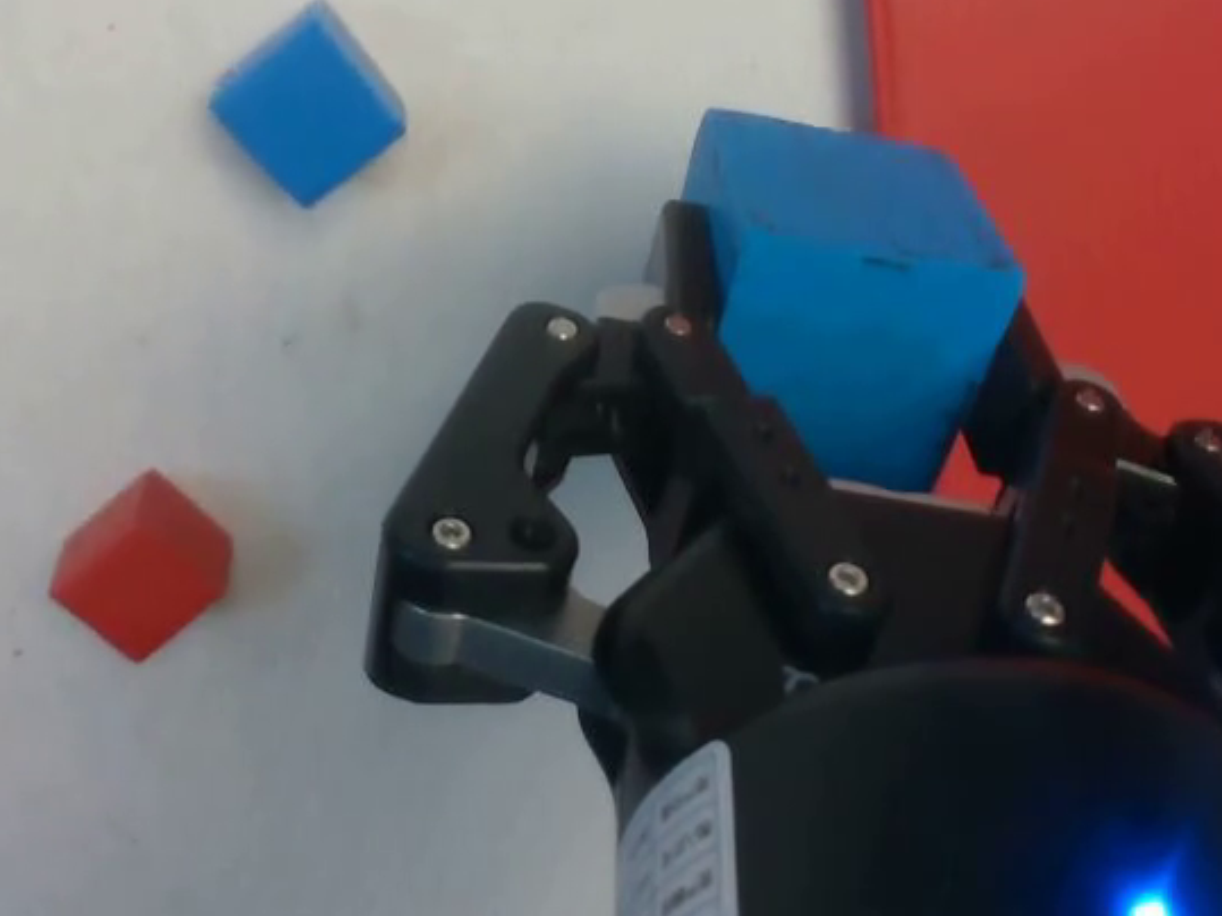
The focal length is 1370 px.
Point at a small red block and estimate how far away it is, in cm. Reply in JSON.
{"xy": [141, 567], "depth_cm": 33.1}
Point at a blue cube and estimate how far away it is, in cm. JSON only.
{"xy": [307, 103], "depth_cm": 29.1}
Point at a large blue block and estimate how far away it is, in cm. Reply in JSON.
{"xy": [871, 282], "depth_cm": 20.3}
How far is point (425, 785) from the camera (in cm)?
40.9
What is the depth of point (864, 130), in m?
0.340
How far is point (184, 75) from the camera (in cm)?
31.2
